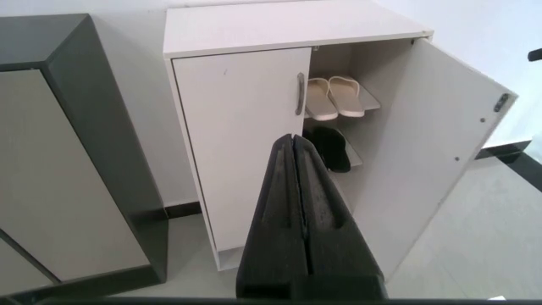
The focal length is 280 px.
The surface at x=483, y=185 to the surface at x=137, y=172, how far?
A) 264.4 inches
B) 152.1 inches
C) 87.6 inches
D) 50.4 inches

D

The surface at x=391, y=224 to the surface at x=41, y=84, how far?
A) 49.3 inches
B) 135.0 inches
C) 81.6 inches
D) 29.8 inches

D

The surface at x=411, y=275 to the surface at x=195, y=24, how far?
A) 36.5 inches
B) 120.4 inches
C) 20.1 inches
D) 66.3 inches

A

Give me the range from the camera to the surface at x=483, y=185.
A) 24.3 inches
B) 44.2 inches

B

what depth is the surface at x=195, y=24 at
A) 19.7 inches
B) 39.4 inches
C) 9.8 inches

A

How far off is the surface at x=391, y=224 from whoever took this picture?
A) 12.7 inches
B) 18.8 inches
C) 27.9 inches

C

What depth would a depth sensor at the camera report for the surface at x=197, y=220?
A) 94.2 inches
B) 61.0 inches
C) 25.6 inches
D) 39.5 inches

D

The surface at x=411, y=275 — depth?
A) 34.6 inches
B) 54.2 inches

A

